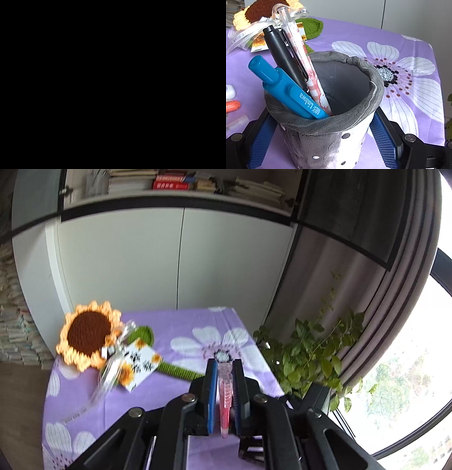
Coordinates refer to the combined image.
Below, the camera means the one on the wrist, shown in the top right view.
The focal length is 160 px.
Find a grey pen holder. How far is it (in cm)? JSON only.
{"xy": [335, 135], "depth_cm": 7.3}
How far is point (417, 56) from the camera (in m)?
0.302
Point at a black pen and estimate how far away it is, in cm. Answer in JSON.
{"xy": [286, 56], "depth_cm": 8.3}
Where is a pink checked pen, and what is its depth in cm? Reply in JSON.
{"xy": [304, 60], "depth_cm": 8.5}
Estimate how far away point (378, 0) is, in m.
0.566
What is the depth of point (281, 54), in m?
0.082
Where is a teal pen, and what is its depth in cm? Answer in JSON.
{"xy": [288, 91], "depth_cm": 6.8}
